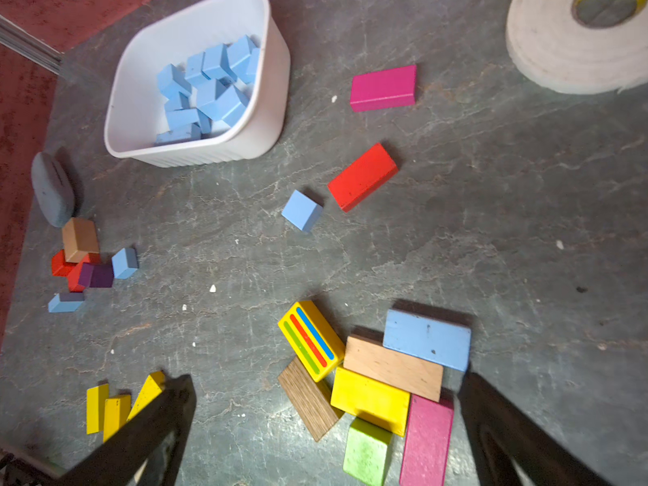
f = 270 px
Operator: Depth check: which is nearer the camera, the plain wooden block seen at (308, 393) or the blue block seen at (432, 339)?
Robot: the blue block
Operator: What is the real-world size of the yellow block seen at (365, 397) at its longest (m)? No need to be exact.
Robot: 0.06 metres
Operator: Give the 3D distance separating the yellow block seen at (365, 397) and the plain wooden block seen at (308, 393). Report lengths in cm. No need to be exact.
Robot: 5 centimetres
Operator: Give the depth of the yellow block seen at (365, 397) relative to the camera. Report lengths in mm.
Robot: 216 millimetres
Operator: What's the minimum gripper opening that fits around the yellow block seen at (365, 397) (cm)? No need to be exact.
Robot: 3 centimetres
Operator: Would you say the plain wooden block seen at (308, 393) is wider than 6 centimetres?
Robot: no
